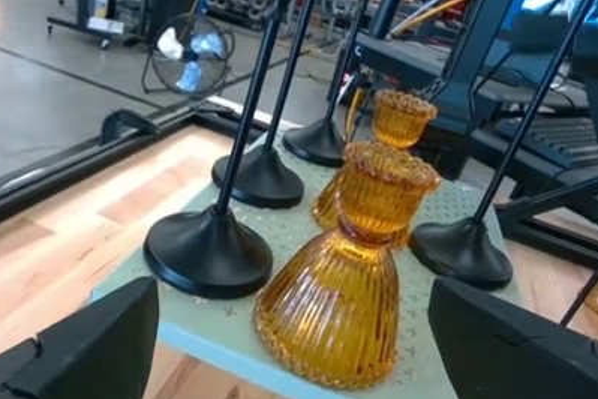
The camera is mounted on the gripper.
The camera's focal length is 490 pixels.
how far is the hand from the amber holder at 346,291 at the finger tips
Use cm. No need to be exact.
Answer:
11 cm
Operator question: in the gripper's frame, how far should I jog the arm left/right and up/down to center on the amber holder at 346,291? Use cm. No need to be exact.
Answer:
3 cm right, then 5 cm down
